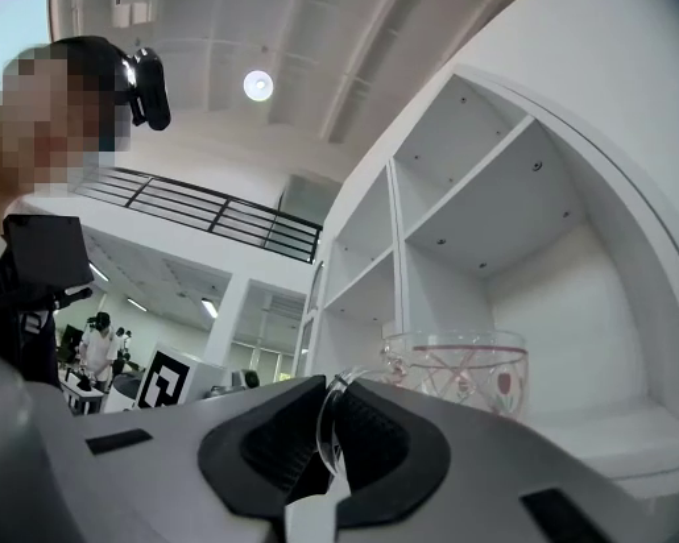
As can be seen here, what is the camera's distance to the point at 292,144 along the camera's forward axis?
3474 mm

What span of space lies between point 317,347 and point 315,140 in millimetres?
4036

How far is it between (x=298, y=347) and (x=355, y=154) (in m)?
3.94

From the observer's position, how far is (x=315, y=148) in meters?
3.56

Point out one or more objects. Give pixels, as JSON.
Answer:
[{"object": "thin glass handle", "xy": [327, 426]}]

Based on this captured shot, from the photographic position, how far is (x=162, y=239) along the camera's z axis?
6.751 ft

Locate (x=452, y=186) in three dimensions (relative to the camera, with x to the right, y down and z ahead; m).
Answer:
(0.337, -0.254, 0.527)

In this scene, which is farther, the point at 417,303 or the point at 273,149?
the point at 273,149

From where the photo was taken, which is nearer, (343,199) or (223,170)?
(343,199)

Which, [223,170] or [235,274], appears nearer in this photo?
[235,274]

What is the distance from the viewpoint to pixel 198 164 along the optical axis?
3.01m

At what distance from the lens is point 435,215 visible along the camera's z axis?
11.12 inches

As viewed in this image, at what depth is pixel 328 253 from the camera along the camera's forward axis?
822mm

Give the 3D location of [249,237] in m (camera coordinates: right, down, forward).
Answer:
(-1.330, -0.509, 2.780)

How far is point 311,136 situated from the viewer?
134.93 inches

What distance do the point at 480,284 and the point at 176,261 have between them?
3.06 m

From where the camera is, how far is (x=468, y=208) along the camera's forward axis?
0.852 ft

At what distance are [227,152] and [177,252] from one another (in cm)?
247.7
